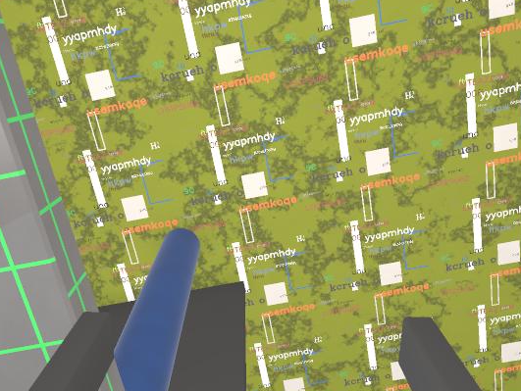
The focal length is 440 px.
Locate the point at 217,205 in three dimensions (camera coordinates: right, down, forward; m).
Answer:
(-0.101, 0.023, 1.024)

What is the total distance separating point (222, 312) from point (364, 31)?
66.7cm

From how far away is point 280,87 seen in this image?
954 millimetres

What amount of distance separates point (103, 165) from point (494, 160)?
0.882m

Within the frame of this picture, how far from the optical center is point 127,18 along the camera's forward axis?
90.1cm

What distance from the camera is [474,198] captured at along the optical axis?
1.044m

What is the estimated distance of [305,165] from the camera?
1006 mm

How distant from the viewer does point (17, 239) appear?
8.03 inches

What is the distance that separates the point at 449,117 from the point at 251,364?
0.772 meters

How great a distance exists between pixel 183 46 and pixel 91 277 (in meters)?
0.589

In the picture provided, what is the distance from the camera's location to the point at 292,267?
1076mm

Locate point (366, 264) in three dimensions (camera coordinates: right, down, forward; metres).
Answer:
(0.256, 0.166, 1.082)

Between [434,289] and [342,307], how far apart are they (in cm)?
23.0

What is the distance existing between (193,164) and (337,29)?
420mm

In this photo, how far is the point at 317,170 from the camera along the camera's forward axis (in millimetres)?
1010

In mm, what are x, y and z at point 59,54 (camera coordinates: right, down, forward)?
(-424, -298, 915)

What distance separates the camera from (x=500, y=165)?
40.33 inches

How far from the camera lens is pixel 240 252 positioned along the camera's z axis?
106.0 cm
